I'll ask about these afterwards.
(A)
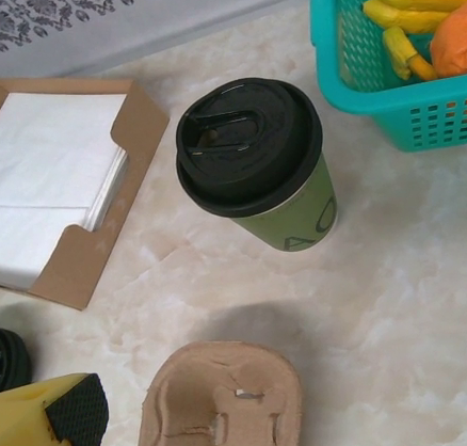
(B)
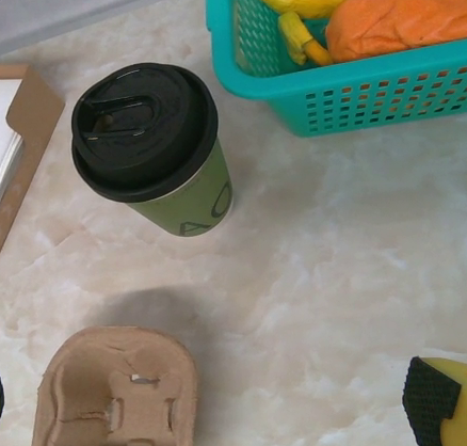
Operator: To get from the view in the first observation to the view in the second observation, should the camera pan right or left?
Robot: Right
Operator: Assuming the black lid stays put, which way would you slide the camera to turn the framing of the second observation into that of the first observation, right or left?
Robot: Left
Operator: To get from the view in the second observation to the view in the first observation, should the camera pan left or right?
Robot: Left
